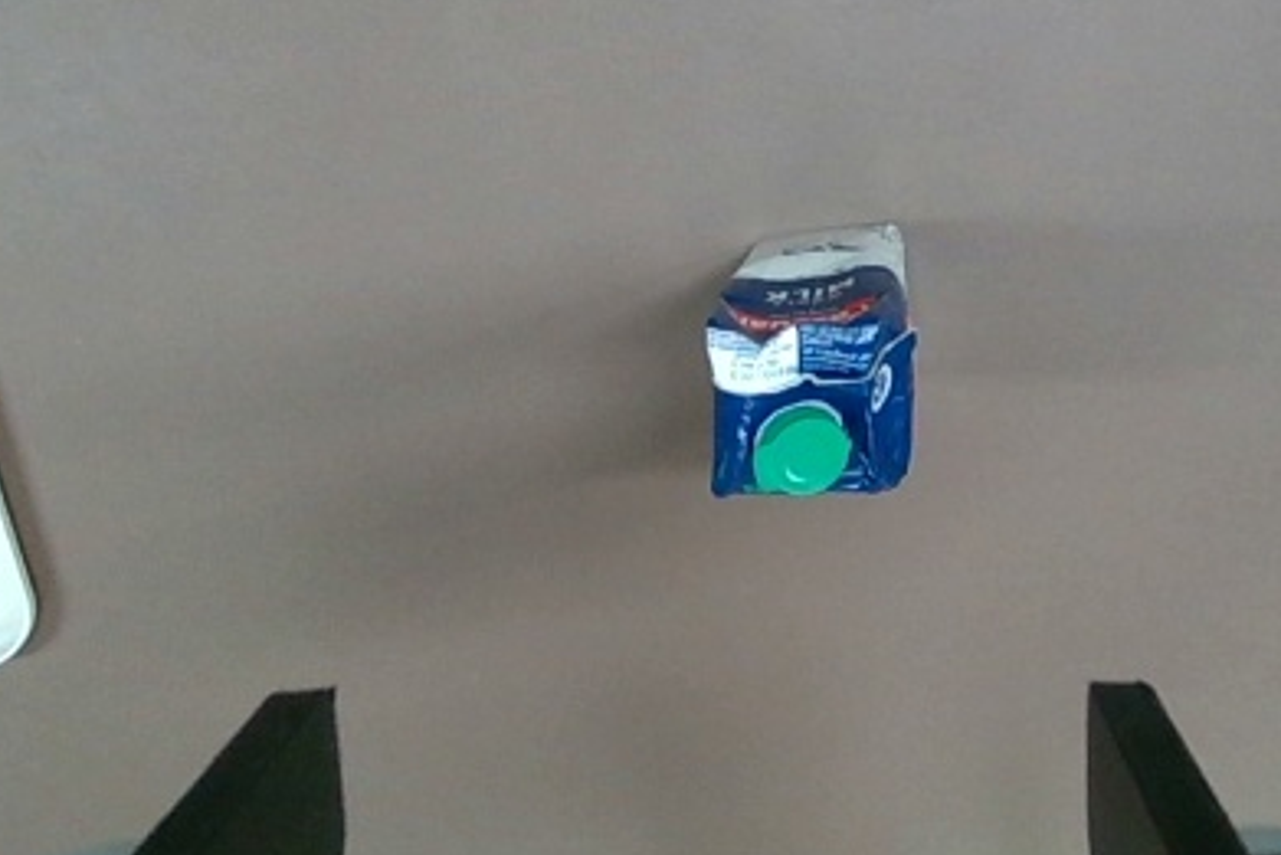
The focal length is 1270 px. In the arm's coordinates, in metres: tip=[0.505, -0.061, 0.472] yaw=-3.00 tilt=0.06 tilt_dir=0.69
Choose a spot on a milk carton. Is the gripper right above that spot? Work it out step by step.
Milk carton: pixel (814, 365)
Spot straight below the gripper: (816, 222)
Gap right in the image ~ 0.004 m
Gap up in the image ~ -0.023 m
Image right, in the arm's axes = (cos(yaw), sin(yaw)) = (cos(-3.00), sin(-3.00)) = (-0.990, -0.141)
Image up, in the arm's axes = (-sin(yaw), cos(yaw)) = (0.141, -0.990)
Move = gap right * image right + gap up * image up = 0.004 * (-0.990, -0.141) + (-0.023) * (0.141, -0.990) = (-0.007, 0.022) m
Goal = tip + move = (0.505, -0.061) + (-0.007, 0.022) = (0.498, -0.039) m
Length of the move = sqrt((-0.007)**2 + 0.022**2) = 0.023 m
Lined up (within 0.02 m)? 0.023 >= 0.02, so no
